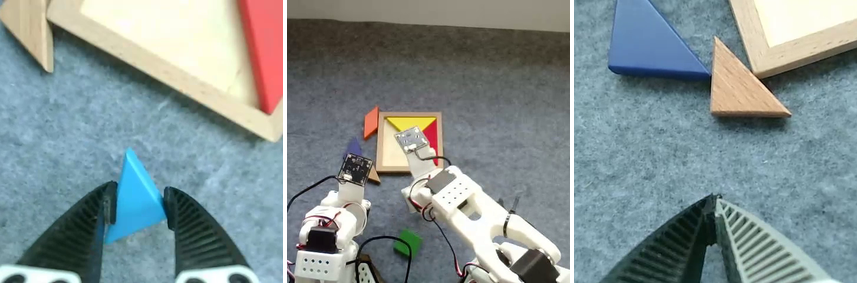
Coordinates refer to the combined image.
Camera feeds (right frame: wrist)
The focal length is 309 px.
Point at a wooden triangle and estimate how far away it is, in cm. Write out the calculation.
Position in the image: (736, 90)
Edges: (714, 114), (754, 75)
Size in pixels = sqrt((754 - 714)**2 + (114 - 75)**2) = 56 px
Actual size ~ 2.3 cm
Distance = focal length * actual size / size in pixels = 309 * 2.3 / 56 = 12.7 cm
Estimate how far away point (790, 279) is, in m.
0.081
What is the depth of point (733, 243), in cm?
9.7
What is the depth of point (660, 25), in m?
0.137
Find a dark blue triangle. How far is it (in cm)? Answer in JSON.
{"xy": [647, 42], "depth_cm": 13.7}
